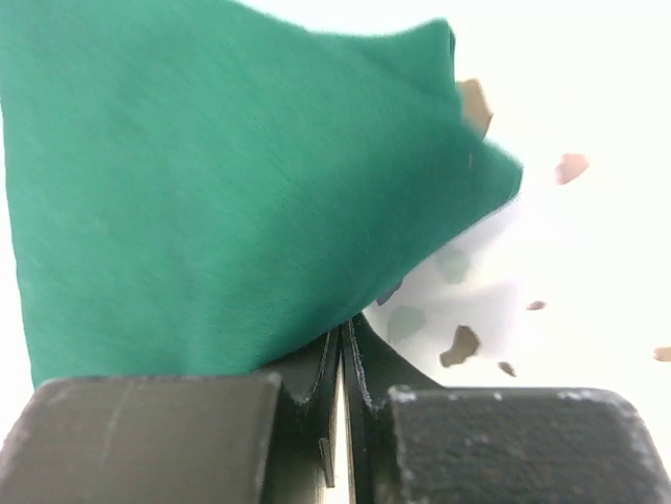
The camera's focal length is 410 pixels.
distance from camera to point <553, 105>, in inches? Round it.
Roughly 5 inches.

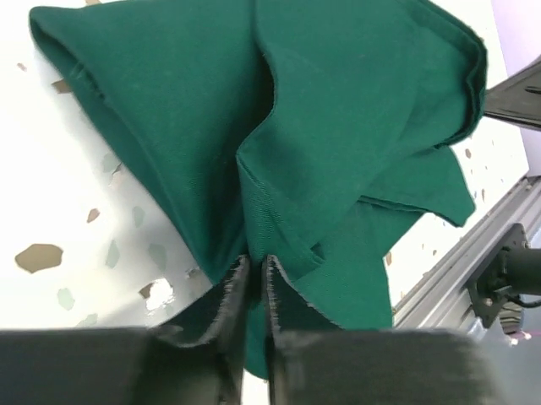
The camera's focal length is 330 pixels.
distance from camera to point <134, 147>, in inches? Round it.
Roughly 6 inches.

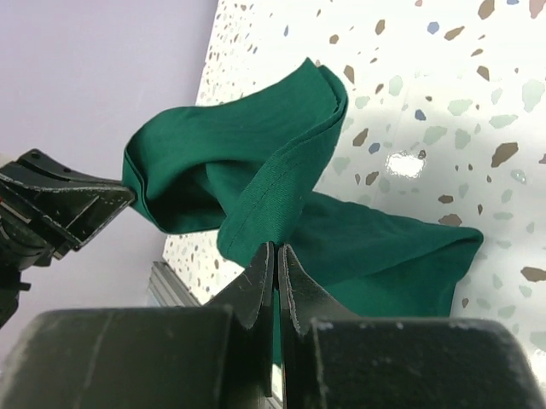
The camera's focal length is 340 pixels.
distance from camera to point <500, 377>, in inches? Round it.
Roughly 1 inch.

